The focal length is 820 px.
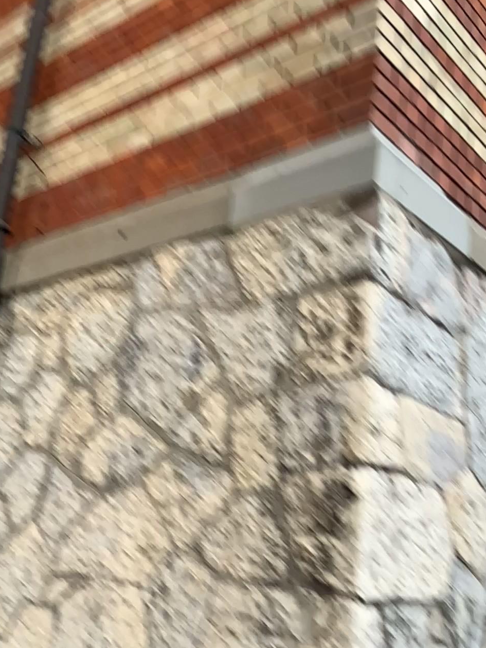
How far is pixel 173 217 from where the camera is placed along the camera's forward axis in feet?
10.1

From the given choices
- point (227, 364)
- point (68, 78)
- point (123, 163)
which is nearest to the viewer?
point (227, 364)

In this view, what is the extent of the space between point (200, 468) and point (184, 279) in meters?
0.71

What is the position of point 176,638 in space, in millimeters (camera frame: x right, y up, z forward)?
(-200, -952, 2442)

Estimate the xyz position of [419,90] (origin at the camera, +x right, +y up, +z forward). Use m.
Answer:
(0.66, 0.87, 3.08)

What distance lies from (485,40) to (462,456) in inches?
77.2

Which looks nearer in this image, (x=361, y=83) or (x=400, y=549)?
(x=400, y=549)

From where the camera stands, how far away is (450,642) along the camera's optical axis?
8.00ft

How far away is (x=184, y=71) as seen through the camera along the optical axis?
351 cm

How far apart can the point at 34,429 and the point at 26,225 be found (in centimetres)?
110

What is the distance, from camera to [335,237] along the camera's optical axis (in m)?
2.64

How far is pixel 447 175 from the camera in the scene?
10.4 ft

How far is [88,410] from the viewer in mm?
3080

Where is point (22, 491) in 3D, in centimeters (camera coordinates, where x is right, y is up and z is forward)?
(-87, -66, 322)

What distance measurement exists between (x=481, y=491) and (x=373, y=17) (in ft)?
5.64

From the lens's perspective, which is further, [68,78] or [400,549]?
[68,78]

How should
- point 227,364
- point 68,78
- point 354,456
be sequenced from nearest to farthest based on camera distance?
point 354,456
point 227,364
point 68,78

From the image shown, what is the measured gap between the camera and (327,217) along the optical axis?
2667 mm

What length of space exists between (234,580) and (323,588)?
0.29m

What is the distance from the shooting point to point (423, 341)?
263 centimetres

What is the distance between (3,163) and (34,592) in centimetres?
213

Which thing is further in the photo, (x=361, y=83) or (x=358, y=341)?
(x=361, y=83)

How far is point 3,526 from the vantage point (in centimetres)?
325
